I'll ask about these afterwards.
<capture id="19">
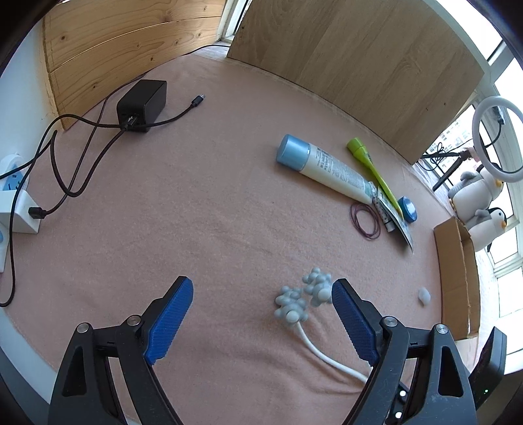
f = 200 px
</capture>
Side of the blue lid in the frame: right.
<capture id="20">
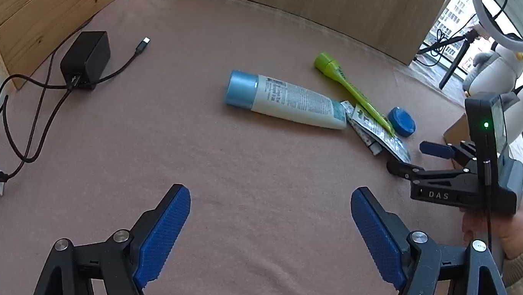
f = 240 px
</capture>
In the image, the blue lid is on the right.
